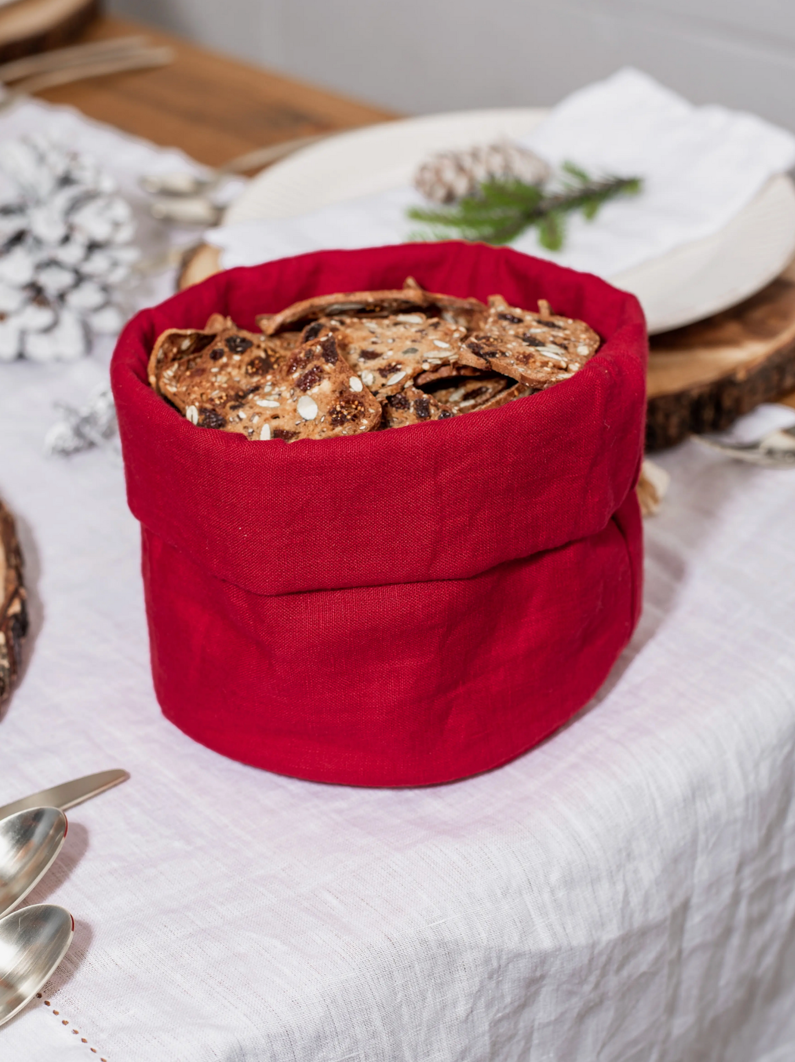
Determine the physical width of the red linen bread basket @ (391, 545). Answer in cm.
approx. 16.9 centimetres

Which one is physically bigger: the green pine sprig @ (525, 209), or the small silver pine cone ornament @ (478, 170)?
the green pine sprig

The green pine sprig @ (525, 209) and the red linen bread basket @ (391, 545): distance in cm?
approx. 33.0 centimetres

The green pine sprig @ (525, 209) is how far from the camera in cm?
approx. 77.4 centimetres

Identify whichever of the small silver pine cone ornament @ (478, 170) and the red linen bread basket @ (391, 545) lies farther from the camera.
the small silver pine cone ornament

